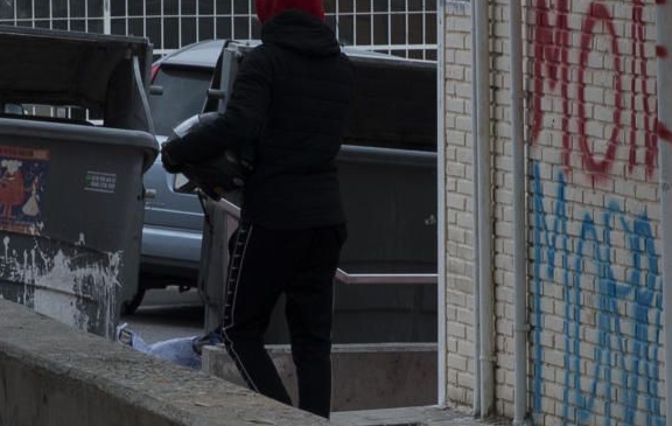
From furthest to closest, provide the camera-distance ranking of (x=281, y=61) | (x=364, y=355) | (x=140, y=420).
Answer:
(x=364, y=355) > (x=281, y=61) > (x=140, y=420)

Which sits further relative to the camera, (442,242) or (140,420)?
(442,242)

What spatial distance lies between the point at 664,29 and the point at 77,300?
21.9 feet

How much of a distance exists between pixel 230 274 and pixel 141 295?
32.4 feet

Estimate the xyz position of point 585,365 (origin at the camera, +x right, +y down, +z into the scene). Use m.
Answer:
(0.83, 0.51, 13.93)

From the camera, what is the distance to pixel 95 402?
9111mm

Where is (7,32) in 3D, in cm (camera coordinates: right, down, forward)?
(-161, -89, 2055)

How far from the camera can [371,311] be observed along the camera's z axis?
18636 mm

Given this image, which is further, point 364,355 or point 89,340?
point 364,355

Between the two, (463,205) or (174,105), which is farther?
(174,105)

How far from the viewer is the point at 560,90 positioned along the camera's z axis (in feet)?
46.2

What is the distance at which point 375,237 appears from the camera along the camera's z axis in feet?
60.4

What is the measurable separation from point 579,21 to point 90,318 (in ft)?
18.2

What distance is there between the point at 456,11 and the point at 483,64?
0.57 meters

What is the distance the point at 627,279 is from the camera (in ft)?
43.9

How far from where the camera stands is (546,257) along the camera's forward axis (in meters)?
14.3

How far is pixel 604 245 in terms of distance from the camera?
13639 mm

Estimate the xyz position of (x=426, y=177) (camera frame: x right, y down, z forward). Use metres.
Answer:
(0.40, -0.15, 18.40)

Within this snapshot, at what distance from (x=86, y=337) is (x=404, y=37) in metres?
32.3

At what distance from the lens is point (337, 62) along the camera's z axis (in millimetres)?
14604

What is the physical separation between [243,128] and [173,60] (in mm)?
11726

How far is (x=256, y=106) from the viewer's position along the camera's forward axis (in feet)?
46.2

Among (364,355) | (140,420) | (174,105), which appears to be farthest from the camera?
(174,105)
